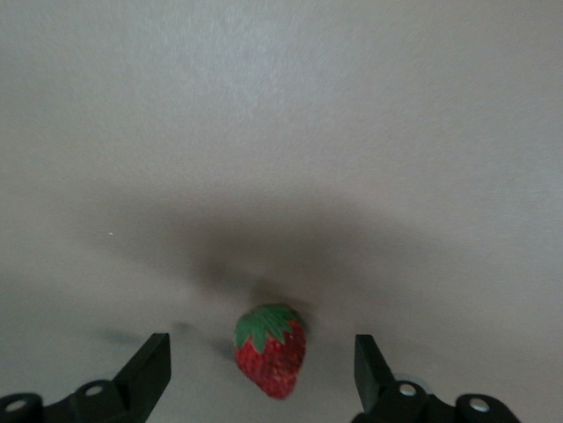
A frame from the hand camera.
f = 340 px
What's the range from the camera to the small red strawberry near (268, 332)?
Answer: Looks like 5.8 in.
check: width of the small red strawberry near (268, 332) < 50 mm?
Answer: yes
